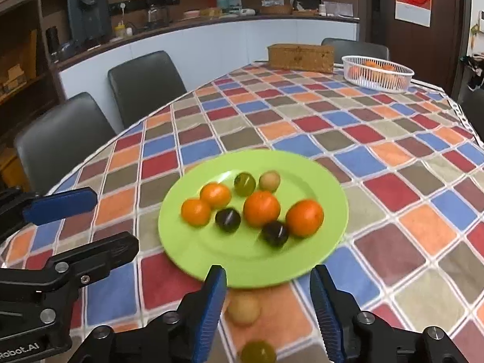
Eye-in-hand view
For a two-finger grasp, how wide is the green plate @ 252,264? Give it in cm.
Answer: Close to 21.1 cm.
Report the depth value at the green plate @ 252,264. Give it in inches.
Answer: 8.9 in.
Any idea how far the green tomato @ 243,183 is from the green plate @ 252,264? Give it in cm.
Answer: That's roughly 10.8 cm.
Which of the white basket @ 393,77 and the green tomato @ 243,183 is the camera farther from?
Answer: The white basket is further.
